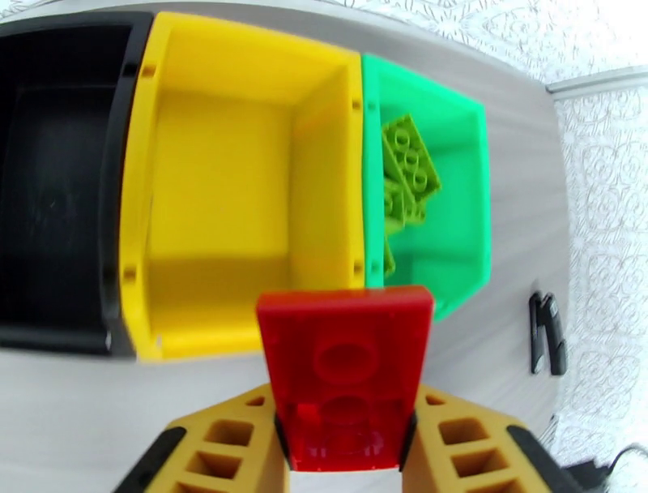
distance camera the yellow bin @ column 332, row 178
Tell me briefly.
Maybe 0.188 m.
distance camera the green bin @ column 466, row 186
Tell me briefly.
Maybe 0.251 m.
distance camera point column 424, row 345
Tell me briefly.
Maybe 0.062 m.
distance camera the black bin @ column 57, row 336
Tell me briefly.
Maybe 0.122 m.
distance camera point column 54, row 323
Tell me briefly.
Maybe 0.125 m.
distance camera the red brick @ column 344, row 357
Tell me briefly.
Maybe 0.063 m.
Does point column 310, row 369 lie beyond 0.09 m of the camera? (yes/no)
no
